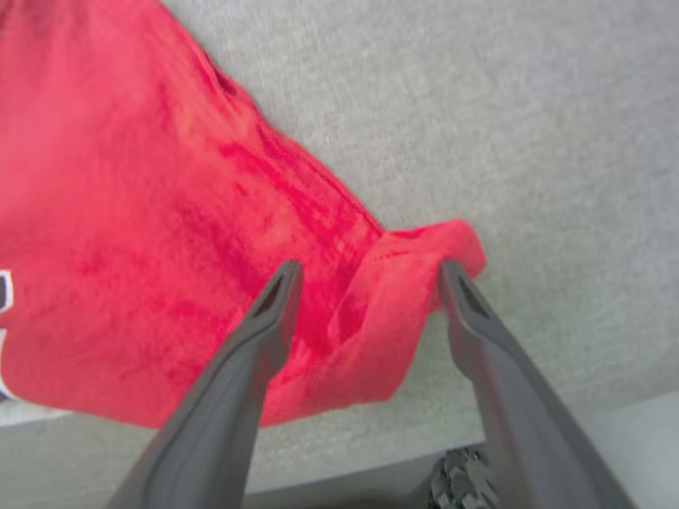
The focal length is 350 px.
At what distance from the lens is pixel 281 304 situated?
89 mm

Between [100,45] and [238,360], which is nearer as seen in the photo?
[238,360]

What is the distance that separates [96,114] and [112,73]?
0.020 metres

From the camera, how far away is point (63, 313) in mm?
154

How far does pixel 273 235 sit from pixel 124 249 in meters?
0.064

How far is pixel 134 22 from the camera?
0.153 metres

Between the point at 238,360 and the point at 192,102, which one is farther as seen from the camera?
the point at 192,102

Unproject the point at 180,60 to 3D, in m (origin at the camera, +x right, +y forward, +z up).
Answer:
(-0.067, 0.148, 0.082)

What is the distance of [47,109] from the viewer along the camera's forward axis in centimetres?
15.4

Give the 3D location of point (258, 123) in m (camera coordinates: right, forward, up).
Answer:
(-0.033, 0.142, 0.053)

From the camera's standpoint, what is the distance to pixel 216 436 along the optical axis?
0.205 feet

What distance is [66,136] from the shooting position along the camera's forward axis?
0.150m

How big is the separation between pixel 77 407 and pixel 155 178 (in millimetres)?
105

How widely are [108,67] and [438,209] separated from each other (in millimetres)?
155

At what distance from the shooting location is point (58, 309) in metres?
0.154

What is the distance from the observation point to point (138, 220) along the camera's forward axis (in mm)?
149

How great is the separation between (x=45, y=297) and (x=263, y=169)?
0.110 meters

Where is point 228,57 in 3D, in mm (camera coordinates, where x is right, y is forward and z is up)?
(-49, 155, 88)

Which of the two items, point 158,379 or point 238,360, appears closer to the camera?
point 238,360

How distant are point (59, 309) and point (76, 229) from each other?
0.035 meters

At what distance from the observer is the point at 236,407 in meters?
0.067
